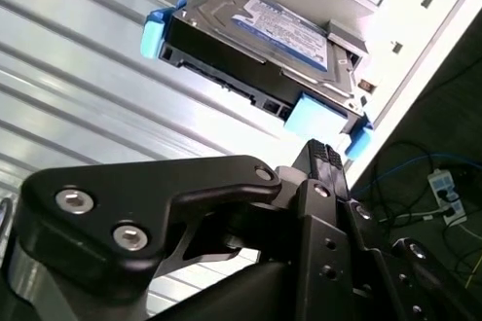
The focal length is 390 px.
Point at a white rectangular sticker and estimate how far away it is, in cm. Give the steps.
Pixel: (273, 23)
Edges: (244, 7), (328, 53)
Apparent span = √((328 − 244)² + (53 − 7)²) = 96 px
Actual span ≈ 5.9 cm
Distance from the camera = focal length × actual span / apparent span = 390 × 5.9 / 96 = 24.0 cm
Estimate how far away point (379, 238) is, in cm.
11.7
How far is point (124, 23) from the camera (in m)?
0.320
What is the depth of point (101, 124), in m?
0.371
